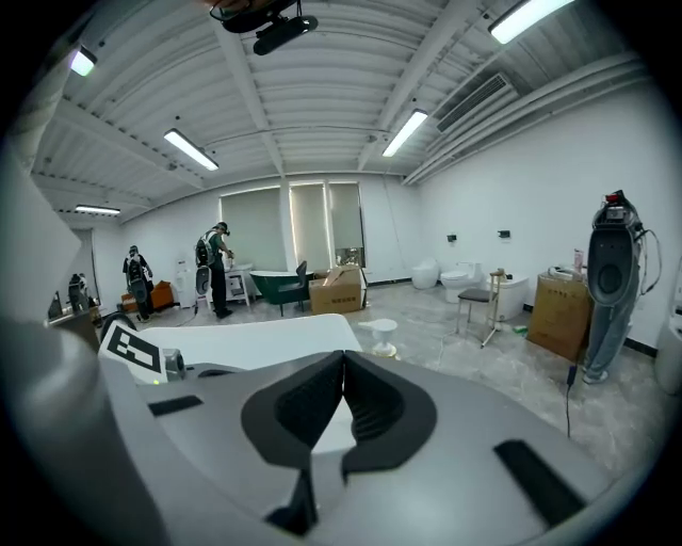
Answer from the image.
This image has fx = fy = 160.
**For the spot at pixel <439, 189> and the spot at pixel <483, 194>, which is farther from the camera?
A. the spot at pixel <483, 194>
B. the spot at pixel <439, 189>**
B

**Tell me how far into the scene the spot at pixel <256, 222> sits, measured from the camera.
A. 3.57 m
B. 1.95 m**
A

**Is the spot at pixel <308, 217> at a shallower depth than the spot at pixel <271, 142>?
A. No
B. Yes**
A

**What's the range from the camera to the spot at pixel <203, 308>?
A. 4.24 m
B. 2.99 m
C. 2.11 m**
B

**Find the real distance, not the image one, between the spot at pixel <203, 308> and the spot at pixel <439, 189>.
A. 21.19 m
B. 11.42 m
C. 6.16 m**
C

